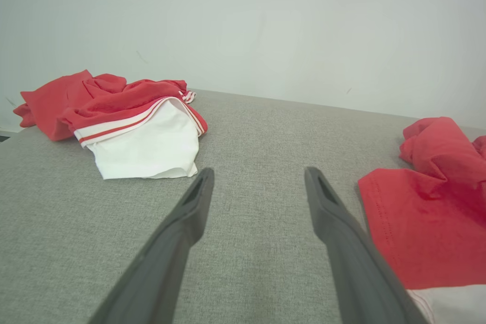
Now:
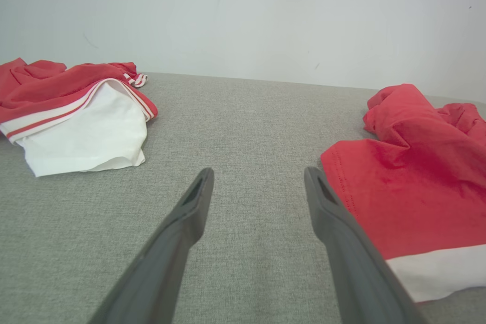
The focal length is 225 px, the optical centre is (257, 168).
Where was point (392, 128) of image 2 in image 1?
[431, 160]
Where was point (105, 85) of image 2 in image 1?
[167, 102]
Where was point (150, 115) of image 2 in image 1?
[201, 131]
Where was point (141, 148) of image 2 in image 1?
[193, 161]
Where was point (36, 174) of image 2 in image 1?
[104, 177]
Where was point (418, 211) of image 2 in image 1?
[454, 245]
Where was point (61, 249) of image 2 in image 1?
[124, 246]
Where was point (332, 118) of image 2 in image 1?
[368, 145]
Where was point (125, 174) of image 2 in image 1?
[179, 183]
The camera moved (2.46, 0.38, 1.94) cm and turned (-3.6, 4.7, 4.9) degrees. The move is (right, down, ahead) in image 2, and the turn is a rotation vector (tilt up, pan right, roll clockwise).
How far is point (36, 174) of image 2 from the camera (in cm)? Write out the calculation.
In image 1: (104, 177)
Lens distortion: too large to triangulate
Depth by eye: about 18.9 cm
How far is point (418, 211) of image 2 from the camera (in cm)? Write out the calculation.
In image 1: (454, 245)
Lens distortion: too large to triangulate
Depth by eye: about 20.2 cm
